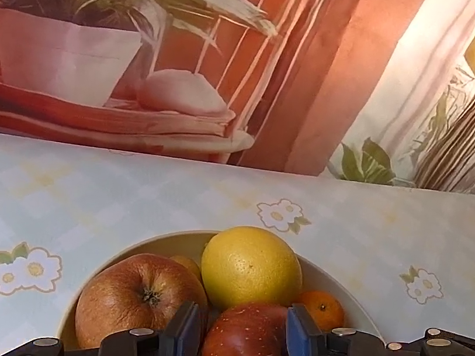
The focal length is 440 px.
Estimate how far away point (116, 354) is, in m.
0.09
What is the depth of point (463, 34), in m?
0.42
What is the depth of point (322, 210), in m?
0.37
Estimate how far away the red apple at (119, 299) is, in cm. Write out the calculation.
Real size: about 5.9 cm
Edge pixels: (75, 312), (197, 278)
Size in pixels = sqrt((197 - 75)^2 + (312 - 278)^2) = 127 px
Distance from the camera = focal length * real size / size in pixels = 440 * 5.9 / 127 = 20.4 cm
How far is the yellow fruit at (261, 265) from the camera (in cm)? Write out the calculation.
Real size: about 5.5 cm
Edge pixels: (201, 270), (299, 263)
Size in pixels = sqrt((299 - 201)^2 + (270 - 263)^2) = 98 px
Distance from the camera = focal length * real size / size in pixels = 440 * 5.5 / 98 = 24.7 cm
